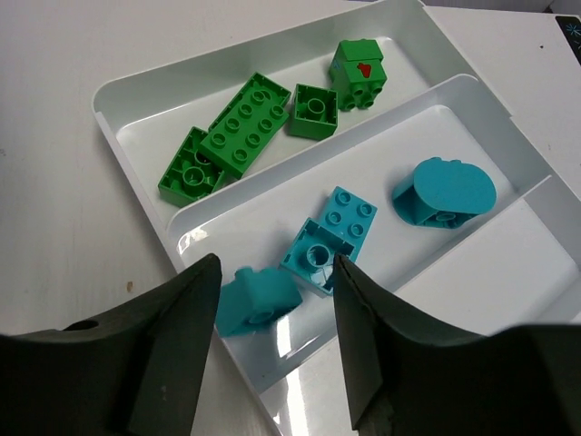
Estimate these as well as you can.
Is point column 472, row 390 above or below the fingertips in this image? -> Below.
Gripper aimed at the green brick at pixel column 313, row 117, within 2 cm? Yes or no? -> No.
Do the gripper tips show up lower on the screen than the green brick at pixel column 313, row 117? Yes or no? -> Yes.
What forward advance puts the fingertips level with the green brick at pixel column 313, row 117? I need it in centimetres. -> 14.1 cm.
